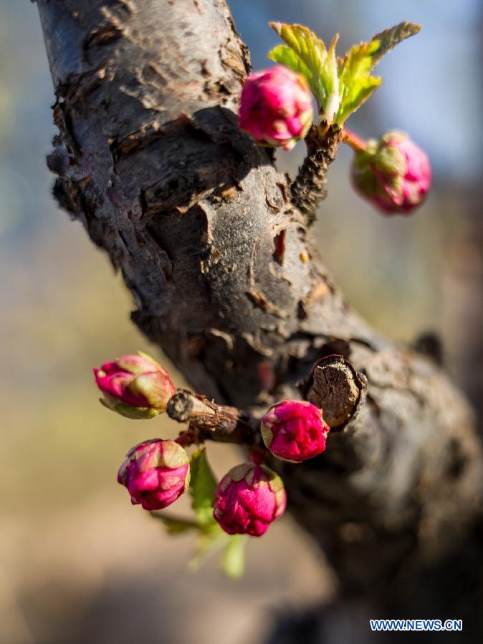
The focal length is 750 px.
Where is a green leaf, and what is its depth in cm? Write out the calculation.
Location: (363, 66)
Endpoints: (335, 122), (404, 21)
Size in pixels = √((404 - 335)² + (122 - 21)²) = 122 px
True size ≈ 1.5 cm
Distance from the camera = focal length · true size / size in pixels = 750 · 1.5 / 122 = 9.2 cm
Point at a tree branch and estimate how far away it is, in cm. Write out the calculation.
Location: (315, 169)
Endpoints: (307, 223), (326, 127)
Size in pixels = √((326 - 307)² + (223 - 127)²) = 98 px
True size ≈ 1.3 cm
Distance from the camera = focal length · true size / size in pixels = 750 · 1.3 / 98 = 9.9 cm
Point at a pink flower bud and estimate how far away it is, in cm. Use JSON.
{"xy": [276, 107], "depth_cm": 8.7}
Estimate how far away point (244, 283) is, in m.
0.105
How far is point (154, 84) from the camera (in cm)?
9.4
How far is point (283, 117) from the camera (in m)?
0.088
